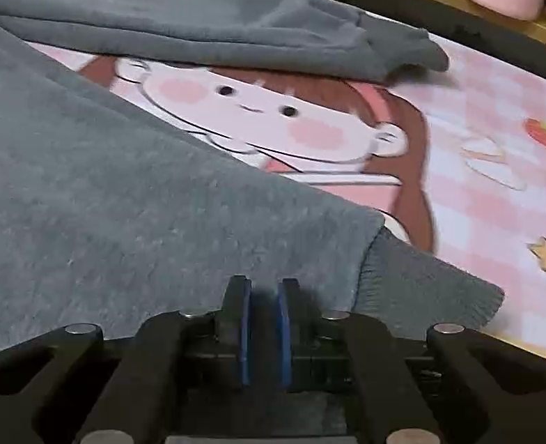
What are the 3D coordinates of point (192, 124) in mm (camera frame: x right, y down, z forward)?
(-40, -48, 250)

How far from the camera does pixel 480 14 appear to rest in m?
0.420

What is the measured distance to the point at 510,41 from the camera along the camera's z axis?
437mm

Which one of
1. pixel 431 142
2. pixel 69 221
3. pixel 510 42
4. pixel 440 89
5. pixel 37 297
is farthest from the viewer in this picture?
pixel 510 42

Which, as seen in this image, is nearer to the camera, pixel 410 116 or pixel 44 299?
pixel 44 299

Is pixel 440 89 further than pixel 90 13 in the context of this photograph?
Yes

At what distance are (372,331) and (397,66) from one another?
0.979 feet

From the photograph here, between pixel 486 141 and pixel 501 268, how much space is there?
0.114 meters

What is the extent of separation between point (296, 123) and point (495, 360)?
20.5 cm

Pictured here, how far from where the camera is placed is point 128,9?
30.0 cm

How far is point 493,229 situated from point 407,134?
0.256ft

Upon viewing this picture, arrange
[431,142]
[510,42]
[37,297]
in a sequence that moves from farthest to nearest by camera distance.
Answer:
[510,42]
[431,142]
[37,297]

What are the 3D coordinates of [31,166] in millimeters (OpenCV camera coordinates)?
(-96, -20, 191)

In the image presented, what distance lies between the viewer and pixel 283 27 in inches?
12.87

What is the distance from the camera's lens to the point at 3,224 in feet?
0.548

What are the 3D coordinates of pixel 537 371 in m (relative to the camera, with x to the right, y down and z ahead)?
(0.043, 0.025, 0.074)

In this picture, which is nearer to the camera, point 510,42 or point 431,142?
point 431,142

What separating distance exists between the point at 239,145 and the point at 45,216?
0.104 metres

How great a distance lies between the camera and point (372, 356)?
0.268 feet

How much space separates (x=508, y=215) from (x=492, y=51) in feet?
0.908

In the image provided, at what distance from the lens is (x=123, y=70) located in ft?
0.903

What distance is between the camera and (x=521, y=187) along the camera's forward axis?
0.269m

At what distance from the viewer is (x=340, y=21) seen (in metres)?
0.342
